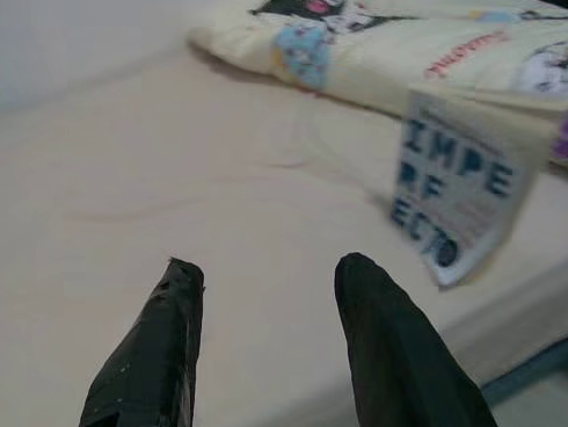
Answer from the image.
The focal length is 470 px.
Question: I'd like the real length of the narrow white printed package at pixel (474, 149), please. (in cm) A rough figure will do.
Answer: roughly 21 centimeters

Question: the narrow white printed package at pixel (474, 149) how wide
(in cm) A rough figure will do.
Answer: roughly 15 centimeters

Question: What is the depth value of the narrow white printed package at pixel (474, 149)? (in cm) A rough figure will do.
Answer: roughly 48 centimeters

